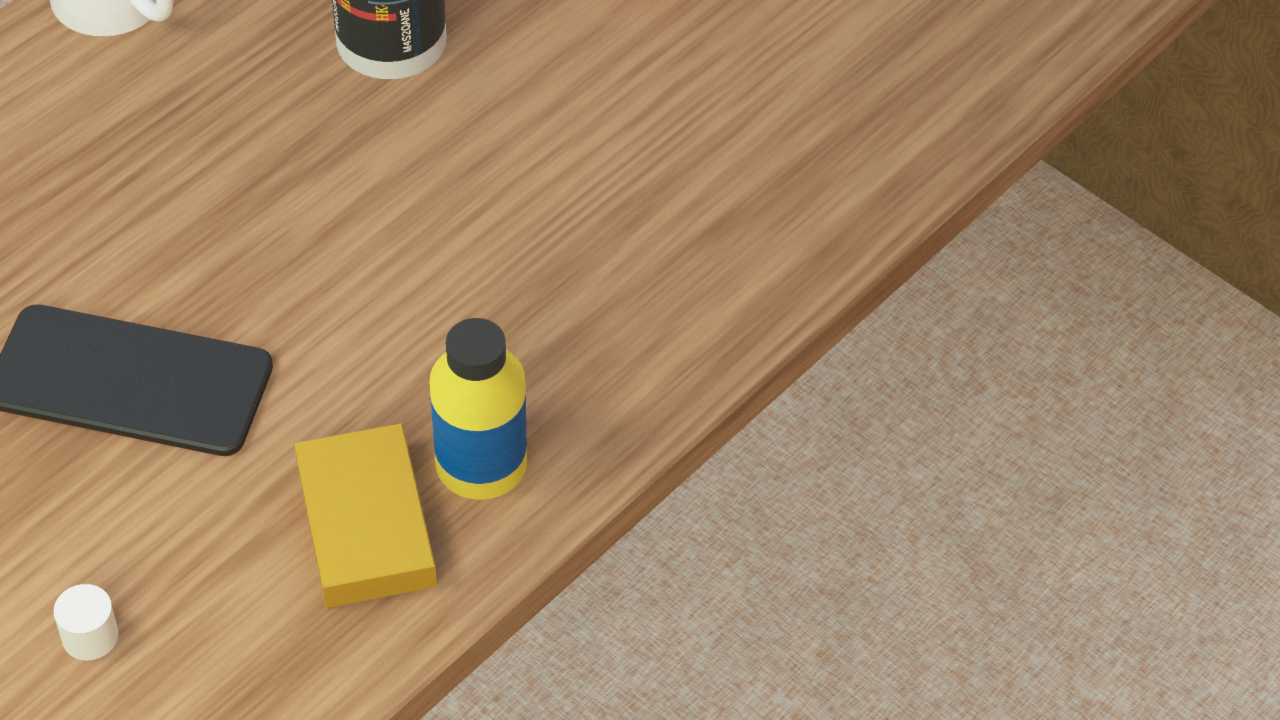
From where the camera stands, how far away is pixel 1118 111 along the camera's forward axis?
2542 mm

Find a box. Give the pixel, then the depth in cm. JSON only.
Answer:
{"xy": [365, 515], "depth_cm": 138.4}

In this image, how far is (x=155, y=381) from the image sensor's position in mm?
1448

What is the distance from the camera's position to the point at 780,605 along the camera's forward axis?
7.731 feet

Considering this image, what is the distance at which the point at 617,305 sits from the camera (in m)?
1.496

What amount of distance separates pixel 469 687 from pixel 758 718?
248mm

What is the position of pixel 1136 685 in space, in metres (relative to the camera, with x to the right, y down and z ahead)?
(0.428, 0.280, 2.316)

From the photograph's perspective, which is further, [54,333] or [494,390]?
[54,333]

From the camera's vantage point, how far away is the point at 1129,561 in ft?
7.845

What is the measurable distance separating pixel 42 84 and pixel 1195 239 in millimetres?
1330

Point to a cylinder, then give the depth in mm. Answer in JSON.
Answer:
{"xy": [86, 622], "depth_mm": 1337}

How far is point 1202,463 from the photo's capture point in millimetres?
2456

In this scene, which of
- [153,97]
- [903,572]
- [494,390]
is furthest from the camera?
[903,572]

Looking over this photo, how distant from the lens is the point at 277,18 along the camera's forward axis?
1.620 metres

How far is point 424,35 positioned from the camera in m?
1.575

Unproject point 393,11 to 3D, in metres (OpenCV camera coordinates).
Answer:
(-0.142, -0.201, 1.548)

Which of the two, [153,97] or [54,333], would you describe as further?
[153,97]

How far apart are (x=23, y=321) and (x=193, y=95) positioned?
190 mm

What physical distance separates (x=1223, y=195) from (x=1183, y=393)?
0.189 meters
